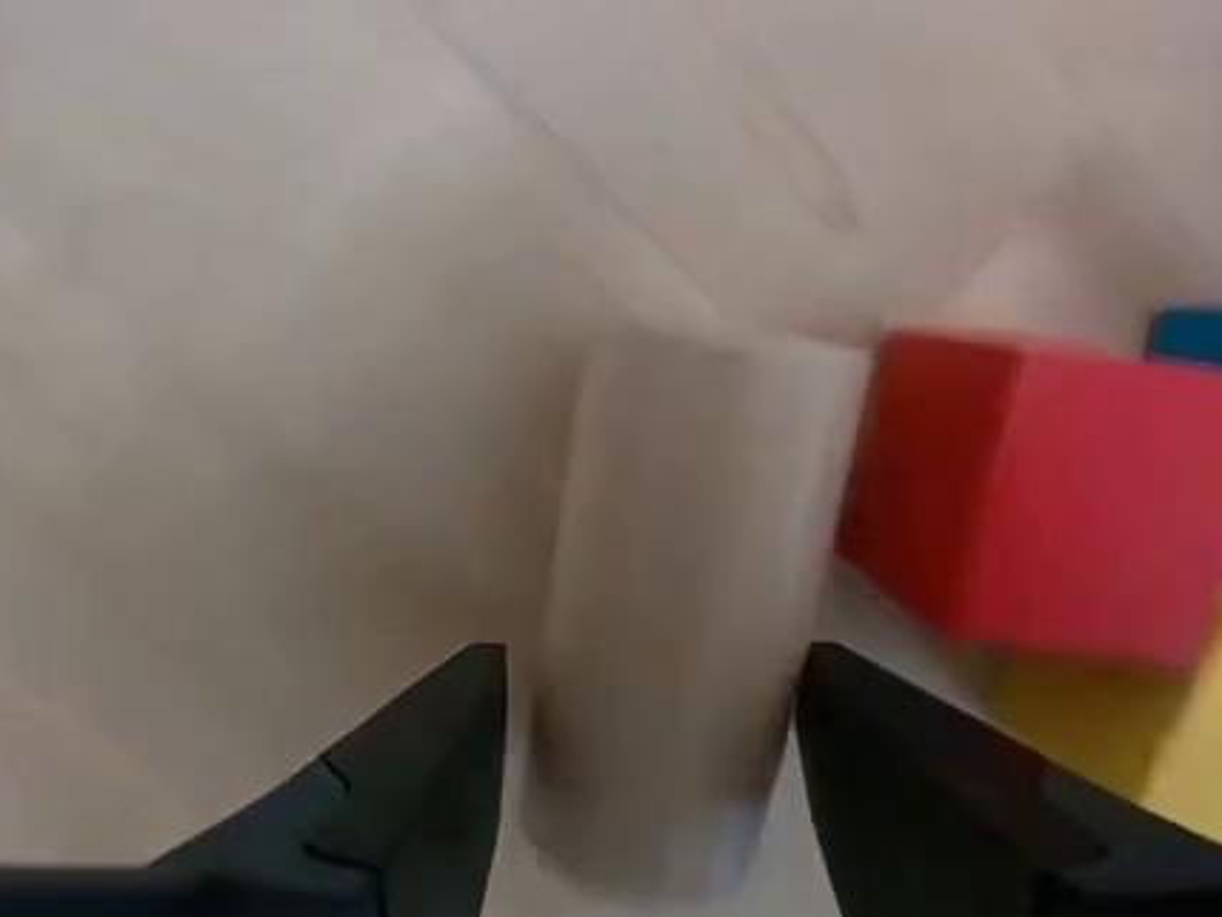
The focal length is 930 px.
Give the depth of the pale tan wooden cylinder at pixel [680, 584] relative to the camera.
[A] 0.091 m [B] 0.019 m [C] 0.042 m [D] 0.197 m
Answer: A
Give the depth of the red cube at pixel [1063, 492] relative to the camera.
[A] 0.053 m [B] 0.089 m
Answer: B
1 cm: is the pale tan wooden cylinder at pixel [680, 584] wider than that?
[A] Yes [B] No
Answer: A
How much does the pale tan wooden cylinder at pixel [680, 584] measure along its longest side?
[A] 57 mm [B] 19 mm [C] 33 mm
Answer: A
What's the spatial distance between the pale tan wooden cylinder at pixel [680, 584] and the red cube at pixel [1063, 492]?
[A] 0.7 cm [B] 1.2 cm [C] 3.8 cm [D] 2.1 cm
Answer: C
